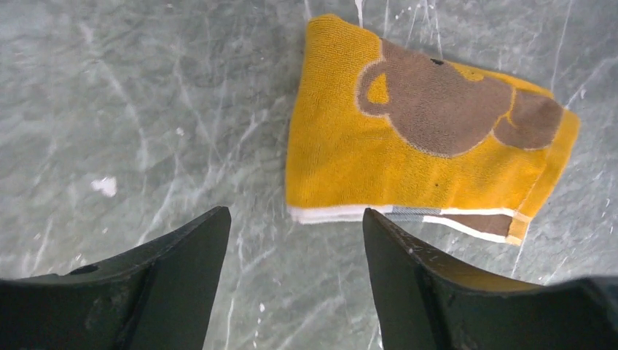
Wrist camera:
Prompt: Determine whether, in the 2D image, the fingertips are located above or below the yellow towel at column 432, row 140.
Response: below

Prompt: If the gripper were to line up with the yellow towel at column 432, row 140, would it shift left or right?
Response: right

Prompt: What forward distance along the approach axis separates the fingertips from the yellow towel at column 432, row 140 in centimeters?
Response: 8.9cm

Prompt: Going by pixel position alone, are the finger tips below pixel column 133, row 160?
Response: yes

